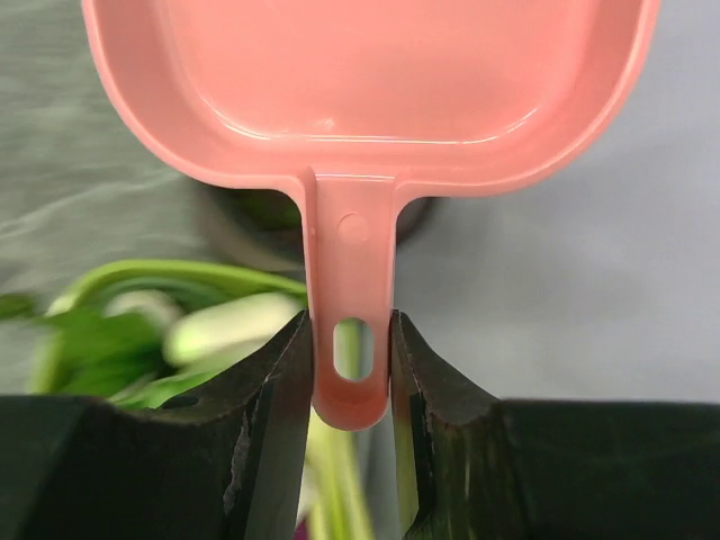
The gripper's maximum opening is 50mm. Is the thin pink handle near (351, 214) too wide to go between the fingers? -> No.
Answer up or down. In the frame, which way is the thin pink handle near (351, 214) from the dustpan near (363, 107)? -> Down.
